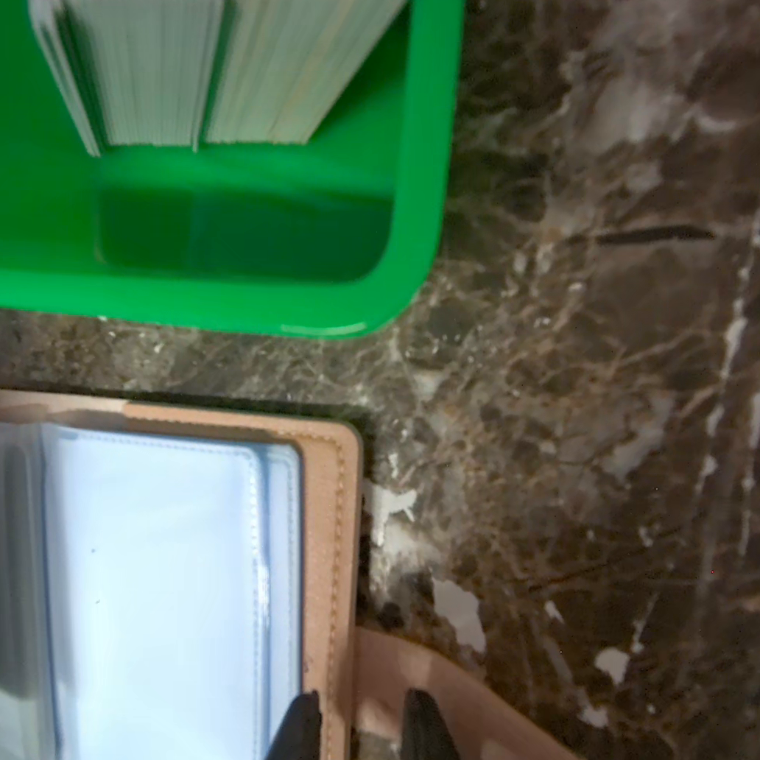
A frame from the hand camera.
- From the camera's view, which side of the light blue card at [160, 590], left or right, is nearer to the gripper?
- right
- If the camera were rotated 180 degrees about its viewing axis, would the light blue card at [160, 590] appear to the left of the gripper?
- no
